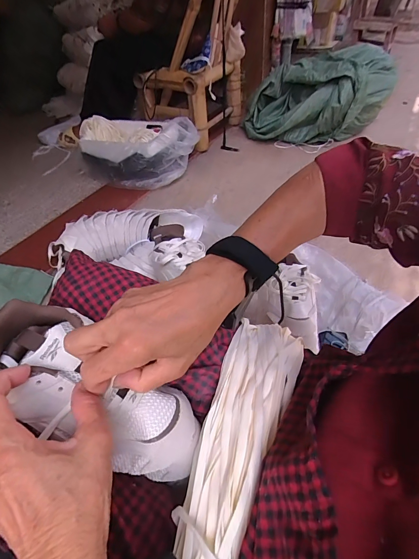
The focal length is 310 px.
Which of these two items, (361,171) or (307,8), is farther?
(307,8)

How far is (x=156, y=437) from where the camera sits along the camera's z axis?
0.282 m

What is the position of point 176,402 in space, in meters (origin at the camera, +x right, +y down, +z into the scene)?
(-0.032, 0.120, 0.307)

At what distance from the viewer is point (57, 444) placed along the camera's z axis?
0.224m

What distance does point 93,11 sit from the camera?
1665 millimetres

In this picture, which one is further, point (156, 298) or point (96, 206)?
point (96, 206)

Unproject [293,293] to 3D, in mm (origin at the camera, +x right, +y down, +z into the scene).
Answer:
(187, 31, 697)

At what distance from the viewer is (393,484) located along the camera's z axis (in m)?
0.180

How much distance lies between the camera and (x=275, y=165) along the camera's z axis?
4.906ft

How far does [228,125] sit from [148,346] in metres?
1.643

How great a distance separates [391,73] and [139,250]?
1546 millimetres

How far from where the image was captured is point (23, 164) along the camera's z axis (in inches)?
81.04

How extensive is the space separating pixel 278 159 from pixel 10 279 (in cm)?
124.5

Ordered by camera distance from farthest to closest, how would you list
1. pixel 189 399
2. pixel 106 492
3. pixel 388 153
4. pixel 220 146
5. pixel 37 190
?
pixel 220 146 → pixel 37 190 → pixel 189 399 → pixel 388 153 → pixel 106 492

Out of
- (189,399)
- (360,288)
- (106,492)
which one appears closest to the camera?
(106,492)

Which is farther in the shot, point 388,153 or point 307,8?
point 307,8

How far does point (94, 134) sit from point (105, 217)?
519mm

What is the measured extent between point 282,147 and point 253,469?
5.210 feet

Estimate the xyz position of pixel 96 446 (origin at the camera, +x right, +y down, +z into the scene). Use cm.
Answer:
(-8.1, 12.0, 22.5)

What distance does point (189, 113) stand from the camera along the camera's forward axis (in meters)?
1.377

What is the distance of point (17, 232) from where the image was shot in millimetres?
1098

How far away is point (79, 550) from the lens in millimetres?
187

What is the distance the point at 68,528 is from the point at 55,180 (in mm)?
1390
